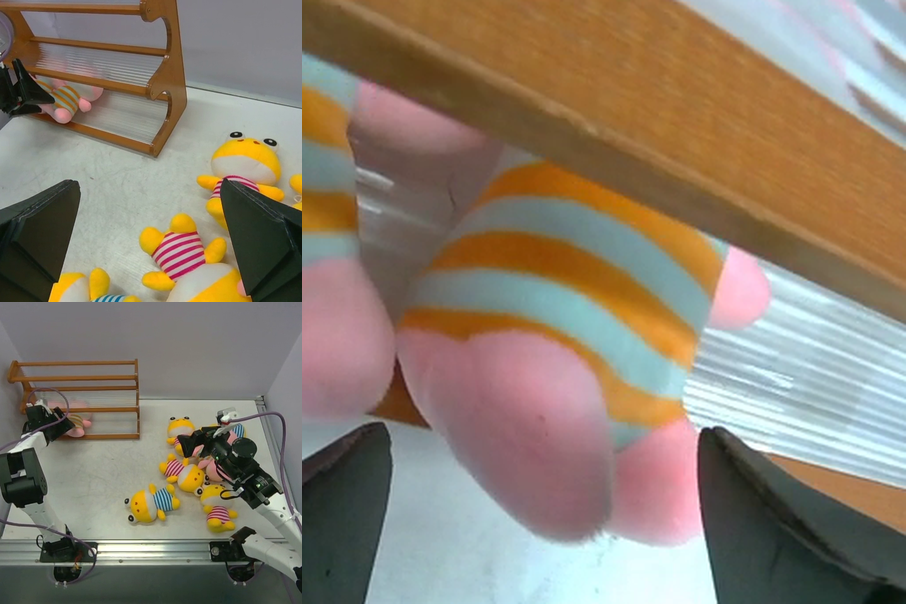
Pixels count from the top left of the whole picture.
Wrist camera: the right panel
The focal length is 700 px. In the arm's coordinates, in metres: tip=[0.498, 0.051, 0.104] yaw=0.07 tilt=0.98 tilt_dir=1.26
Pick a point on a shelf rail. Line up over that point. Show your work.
Shelf rail: at (751, 122)
Going straight down, the gripper lands at: (546, 439)
Gap right in the image ≈ -0.013 m (as if seen from straight overhead; perspective puts the point's pixel right of the landing spot)
Gap up in the image ≈ 0.043 m
Image right, in the arm's axes = (cos(yaw), sin(yaw)) = (cos(0.07), sin(0.07)) = (0.998, 0.070)
Image up, in the arm's axes = (-sin(yaw), cos(yaw)) = (-0.070, 0.998)
Move = gap right * image right + gap up * image up = -0.013 * (0.998, 0.070) + 0.043 * (-0.070, 0.998) = (-0.016, 0.042) m
Target = tip + move = (0.498, 0.051) + (-0.016, 0.042) = (0.482, 0.093) m
Length of the move = sqrt((-0.016)^2 + 0.042^2) = 0.045 m
Lined up before moving (within 0.02 m)? 0.045 >= 0.02, so no
